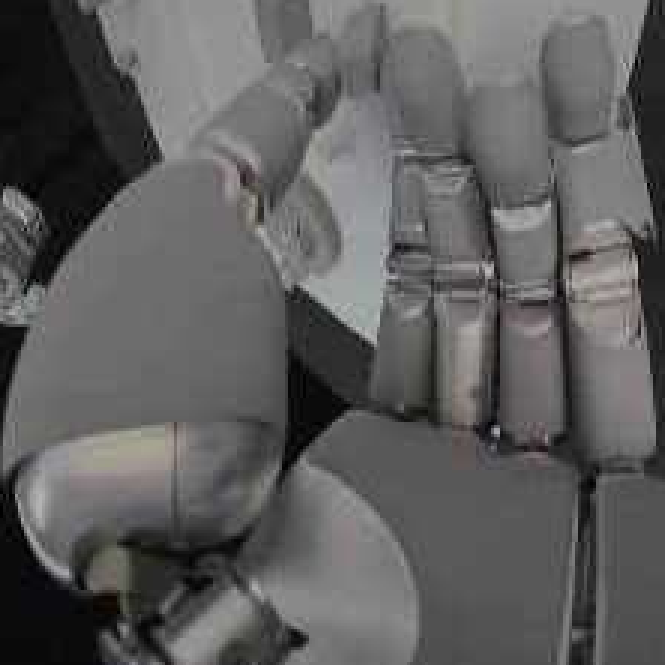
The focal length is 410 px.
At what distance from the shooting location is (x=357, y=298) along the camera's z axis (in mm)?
251

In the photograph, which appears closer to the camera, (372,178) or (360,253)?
(372,178)

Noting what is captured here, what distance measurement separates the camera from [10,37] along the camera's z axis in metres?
0.83

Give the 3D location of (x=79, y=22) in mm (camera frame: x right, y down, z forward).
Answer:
(-312, -269, 378)

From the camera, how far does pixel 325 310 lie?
1.060ft

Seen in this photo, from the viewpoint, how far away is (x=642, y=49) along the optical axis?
80 millimetres

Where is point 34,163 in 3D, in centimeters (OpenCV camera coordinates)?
(-93.9, -34.9, 105.4)

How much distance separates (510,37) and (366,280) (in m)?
0.14

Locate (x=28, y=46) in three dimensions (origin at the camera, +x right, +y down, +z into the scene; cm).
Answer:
(-90.4, -57.8, 88.0)

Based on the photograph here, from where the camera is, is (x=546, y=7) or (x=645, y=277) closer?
(x=546, y=7)

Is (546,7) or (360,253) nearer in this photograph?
(546,7)

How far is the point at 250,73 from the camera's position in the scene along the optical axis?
0.614 feet

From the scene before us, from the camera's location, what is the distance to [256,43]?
0.17m

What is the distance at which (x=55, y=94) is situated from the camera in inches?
39.91

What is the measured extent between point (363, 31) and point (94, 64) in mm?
481

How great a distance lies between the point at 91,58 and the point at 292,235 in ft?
1.32

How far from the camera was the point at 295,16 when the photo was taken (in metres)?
0.12

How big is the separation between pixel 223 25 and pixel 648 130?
19.1cm

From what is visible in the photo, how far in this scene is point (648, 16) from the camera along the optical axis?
0.241ft

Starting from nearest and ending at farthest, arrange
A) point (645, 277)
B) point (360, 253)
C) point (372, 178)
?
point (645, 277)
point (372, 178)
point (360, 253)

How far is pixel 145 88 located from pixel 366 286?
0.23m

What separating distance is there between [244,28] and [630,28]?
0.16 m

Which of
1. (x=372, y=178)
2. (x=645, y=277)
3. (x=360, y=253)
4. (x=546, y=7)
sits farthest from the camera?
(x=360, y=253)
